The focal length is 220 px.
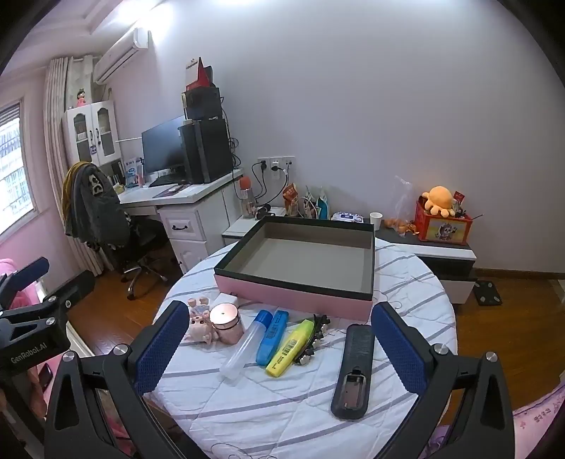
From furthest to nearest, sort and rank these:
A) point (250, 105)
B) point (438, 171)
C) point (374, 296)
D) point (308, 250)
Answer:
1. point (250, 105)
2. point (438, 171)
3. point (308, 250)
4. point (374, 296)

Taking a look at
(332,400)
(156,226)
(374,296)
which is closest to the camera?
(332,400)

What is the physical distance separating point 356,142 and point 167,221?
1.16 metres

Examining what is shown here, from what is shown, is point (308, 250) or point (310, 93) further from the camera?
point (310, 93)

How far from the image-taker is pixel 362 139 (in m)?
1.07

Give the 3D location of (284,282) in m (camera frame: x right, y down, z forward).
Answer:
(0.009, 0.064, 0.339)

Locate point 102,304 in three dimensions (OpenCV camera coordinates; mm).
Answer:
(-1496, 534, 1341)

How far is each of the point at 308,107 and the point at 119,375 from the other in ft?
4.38

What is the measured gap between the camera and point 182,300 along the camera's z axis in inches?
15.49

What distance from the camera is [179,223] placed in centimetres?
110.1

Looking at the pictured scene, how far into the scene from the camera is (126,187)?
5.785 ft

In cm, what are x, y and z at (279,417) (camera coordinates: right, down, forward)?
(0.0, 20.9, 19.8)

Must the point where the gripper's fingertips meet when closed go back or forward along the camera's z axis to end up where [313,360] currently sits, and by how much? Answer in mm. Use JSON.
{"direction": "forward", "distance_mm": 139}

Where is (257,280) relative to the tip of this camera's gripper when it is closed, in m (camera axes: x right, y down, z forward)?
(-0.037, 0.028, 0.231)

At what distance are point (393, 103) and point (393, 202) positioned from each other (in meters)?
0.58

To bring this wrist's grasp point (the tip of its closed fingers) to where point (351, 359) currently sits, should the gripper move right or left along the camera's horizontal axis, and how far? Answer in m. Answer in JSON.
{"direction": "right", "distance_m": 0.096}

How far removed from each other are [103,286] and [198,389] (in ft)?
6.82

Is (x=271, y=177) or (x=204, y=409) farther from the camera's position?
(x=271, y=177)

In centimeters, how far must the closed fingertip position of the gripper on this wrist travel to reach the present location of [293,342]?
19.2

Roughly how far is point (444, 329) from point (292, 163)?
48.18 inches

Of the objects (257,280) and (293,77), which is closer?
(257,280)

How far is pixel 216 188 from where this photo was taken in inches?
45.93

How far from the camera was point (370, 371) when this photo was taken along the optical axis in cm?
22.9

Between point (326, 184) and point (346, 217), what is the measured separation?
234 millimetres

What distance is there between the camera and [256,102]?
115.2 centimetres

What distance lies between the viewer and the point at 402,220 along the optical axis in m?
1.13

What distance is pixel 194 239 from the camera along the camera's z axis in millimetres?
1129
